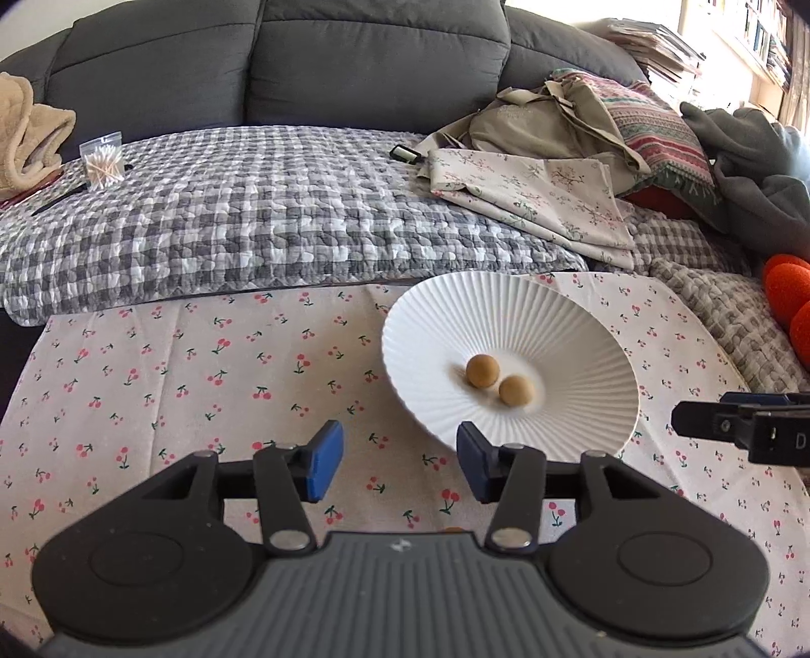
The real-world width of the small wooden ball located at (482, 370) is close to 27 millimetres.
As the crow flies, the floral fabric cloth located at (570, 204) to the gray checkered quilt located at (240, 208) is 462 millimetres.
